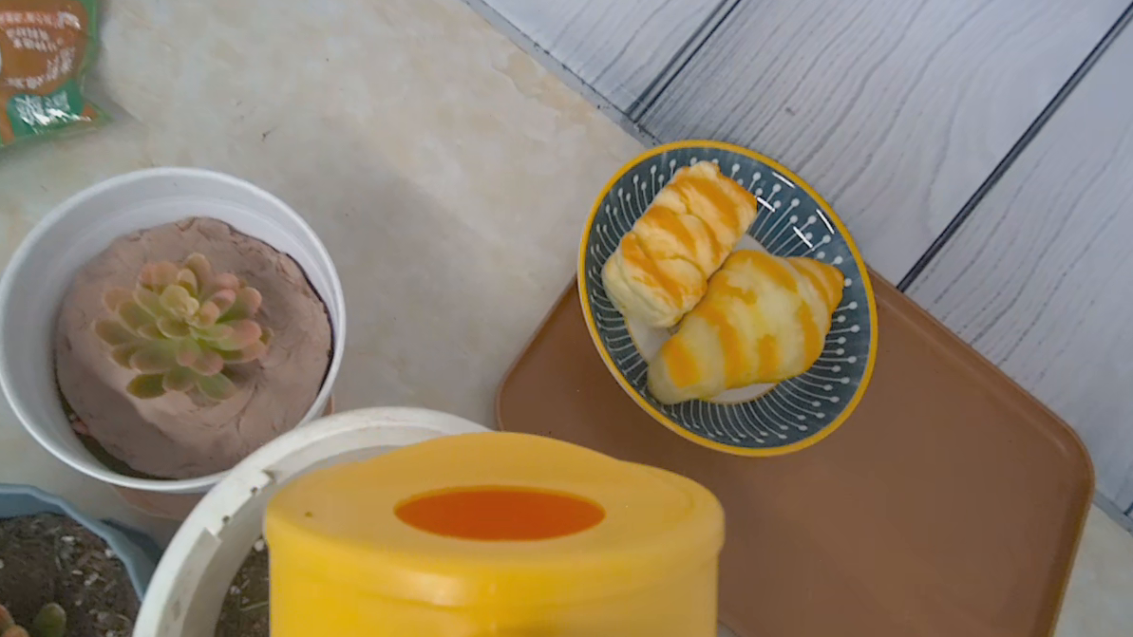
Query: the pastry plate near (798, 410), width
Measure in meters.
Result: approximately 0.186 m
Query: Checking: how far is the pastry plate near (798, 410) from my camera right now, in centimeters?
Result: approximately 36.9 cm
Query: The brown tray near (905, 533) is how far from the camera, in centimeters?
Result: approximately 39.3 cm
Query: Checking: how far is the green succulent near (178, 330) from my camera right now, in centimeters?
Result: approximately 28.6 cm
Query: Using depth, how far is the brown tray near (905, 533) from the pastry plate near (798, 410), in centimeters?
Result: approximately 10.8 cm
